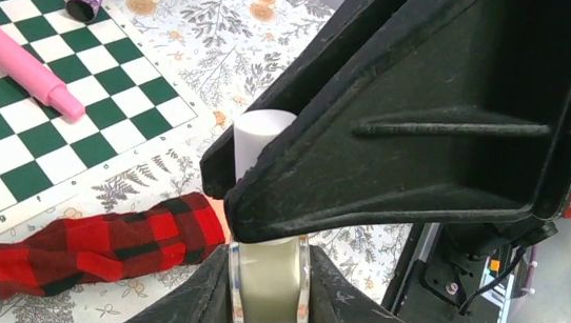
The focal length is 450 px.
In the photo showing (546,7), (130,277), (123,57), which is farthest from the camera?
(123,57)

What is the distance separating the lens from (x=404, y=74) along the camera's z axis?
0.10m

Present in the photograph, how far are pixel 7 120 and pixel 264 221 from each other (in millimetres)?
474

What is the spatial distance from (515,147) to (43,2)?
62.8cm

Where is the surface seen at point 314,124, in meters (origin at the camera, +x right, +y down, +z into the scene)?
(0.006, -0.008, 0.098)

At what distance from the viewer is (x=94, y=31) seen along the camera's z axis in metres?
0.58

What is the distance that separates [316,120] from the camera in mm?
98

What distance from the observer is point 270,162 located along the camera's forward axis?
9.9 centimetres

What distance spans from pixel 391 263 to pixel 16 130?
44.2 centimetres

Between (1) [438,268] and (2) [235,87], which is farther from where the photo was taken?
(2) [235,87]

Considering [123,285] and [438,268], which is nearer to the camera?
[123,285]

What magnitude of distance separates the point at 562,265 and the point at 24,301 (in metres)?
0.66

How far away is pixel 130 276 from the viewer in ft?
1.31

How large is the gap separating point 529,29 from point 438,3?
0.03 metres

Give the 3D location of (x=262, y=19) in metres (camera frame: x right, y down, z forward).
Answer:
(-0.035, -0.216, 0.711)

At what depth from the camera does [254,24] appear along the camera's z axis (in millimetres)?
697

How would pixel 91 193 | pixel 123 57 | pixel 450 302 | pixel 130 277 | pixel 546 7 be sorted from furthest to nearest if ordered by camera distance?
pixel 123 57
pixel 450 302
pixel 91 193
pixel 130 277
pixel 546 7

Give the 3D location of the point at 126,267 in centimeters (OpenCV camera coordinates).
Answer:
(-13.9, 9.3, 38.6)

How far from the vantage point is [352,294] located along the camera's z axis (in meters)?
0.10

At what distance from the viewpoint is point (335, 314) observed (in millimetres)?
89

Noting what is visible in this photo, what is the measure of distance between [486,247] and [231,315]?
0.50 meters

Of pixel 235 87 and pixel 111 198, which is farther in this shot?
pixel 235 87

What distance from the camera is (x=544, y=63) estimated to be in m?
0.10
